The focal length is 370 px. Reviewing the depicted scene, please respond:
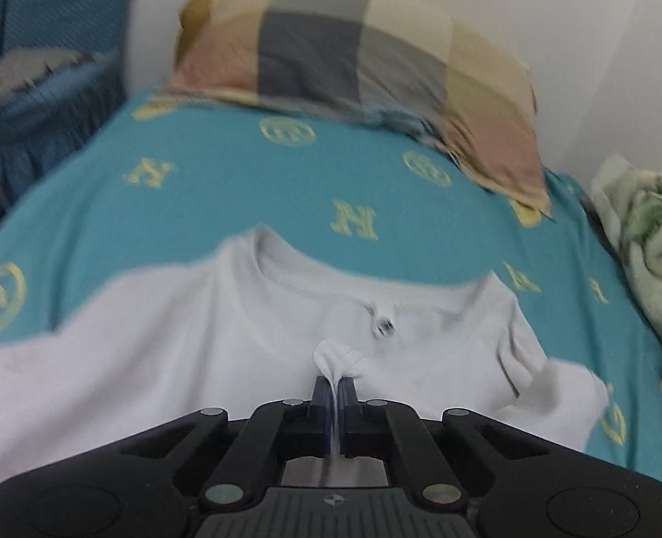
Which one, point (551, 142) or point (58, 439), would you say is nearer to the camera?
point (58, 439)

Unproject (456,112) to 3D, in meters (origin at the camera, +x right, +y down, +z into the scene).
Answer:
(0.212, -0.272, 0.576)

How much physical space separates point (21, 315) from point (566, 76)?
1.222 metres

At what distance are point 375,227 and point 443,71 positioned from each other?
429 millimetres

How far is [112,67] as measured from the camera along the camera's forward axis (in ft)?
2.122

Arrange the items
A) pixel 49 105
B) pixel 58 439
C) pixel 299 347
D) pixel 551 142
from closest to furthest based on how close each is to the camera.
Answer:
pixel 58 439, pixel 299 347, pixel 49 105, pixel 551 142

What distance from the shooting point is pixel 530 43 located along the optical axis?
2.456ft

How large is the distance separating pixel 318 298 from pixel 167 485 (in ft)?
0.590

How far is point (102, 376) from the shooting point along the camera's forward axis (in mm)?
152

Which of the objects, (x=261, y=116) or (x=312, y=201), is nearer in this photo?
(x=312, y=201)

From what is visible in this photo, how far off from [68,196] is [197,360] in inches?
10.29

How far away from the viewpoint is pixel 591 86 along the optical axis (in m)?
0.810

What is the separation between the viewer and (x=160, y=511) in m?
0.050

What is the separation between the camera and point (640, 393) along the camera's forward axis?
0.847ft

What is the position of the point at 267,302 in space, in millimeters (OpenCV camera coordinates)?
(-38, 20, 221)

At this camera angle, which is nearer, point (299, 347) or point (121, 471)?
point (121, 471)

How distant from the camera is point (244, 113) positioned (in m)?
0.488

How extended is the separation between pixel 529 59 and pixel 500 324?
35.72 inches

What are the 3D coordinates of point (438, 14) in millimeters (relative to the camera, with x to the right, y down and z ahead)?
(207, -504, 584)

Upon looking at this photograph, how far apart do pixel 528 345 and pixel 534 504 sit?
209 millimetres

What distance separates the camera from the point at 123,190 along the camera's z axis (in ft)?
1.026

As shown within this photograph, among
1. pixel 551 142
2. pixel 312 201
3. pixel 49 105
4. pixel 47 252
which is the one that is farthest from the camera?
pixel 551 142

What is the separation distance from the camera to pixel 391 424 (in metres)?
0.088
